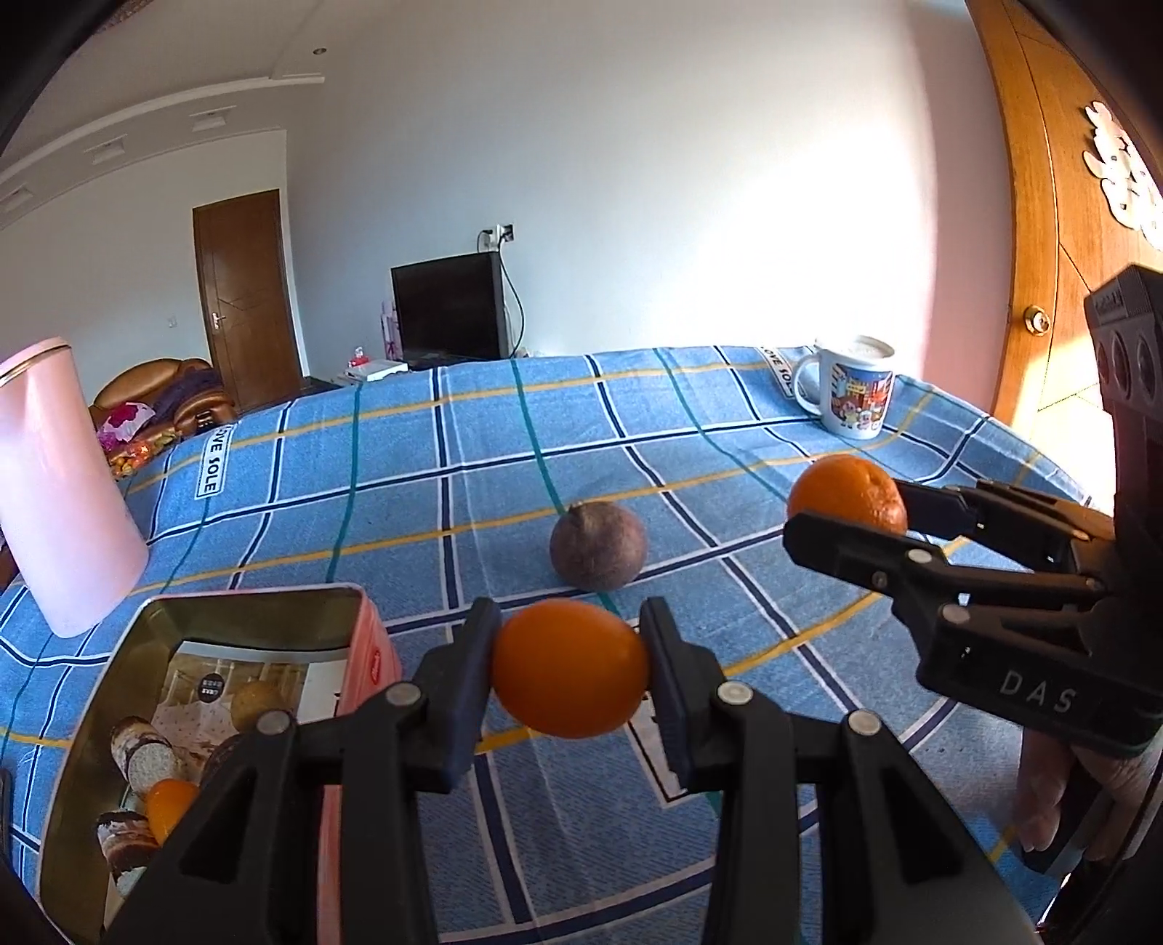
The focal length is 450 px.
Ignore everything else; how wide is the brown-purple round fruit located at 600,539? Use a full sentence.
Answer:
To grasp the brown-purple round fruit located at 600,539, the gripper must open about 0.048 metres.
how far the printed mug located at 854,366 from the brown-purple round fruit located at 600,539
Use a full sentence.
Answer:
The vector from the printed mug located at 854,366 to the brown-purple round fruit located at 600,539 has a length of 0.333 metres.
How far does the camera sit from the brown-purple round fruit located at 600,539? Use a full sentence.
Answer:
Along the camera's viewing axis, the brown-purple round fruit located at 600,539 is 0.211 metres out.
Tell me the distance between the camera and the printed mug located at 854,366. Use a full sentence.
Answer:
The distance between the camera and the printed mug located at 854,366 comes out to 0.353 metres.
